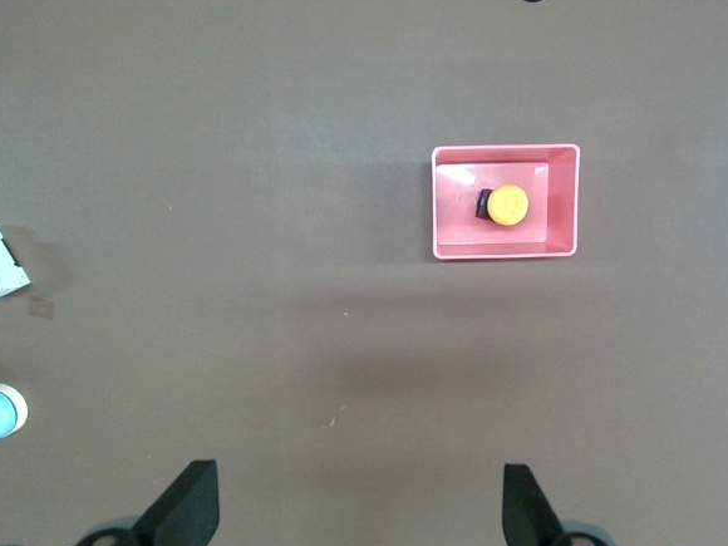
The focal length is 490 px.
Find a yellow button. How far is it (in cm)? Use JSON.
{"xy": [507, 206], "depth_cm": 46.7}
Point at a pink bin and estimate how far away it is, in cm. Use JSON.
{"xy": [540, 168], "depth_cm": 54.2}
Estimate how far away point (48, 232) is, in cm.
54.8
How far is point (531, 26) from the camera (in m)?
0.519
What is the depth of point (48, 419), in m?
0.587
